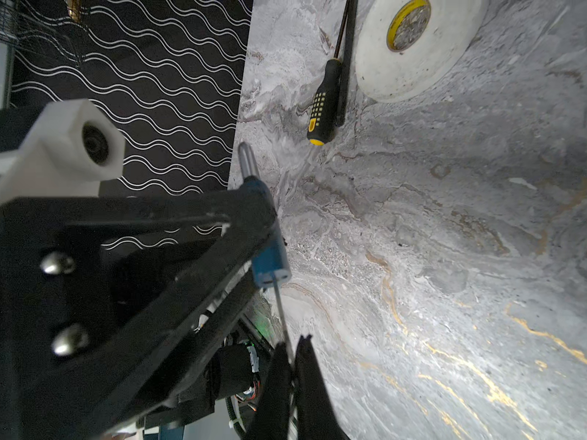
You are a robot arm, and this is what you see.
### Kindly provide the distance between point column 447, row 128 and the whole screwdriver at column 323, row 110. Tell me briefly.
About 13.4 centimeters apart.

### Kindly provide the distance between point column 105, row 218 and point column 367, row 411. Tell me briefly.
About 25.9 centimeters apart.

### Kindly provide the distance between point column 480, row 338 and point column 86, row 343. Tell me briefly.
About 21.1 centimeters apart.

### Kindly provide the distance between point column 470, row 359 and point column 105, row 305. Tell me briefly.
About 21.2 centimeters apart.

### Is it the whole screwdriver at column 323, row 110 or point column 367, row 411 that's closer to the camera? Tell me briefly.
Point column 367, row 411 is the nearer one.

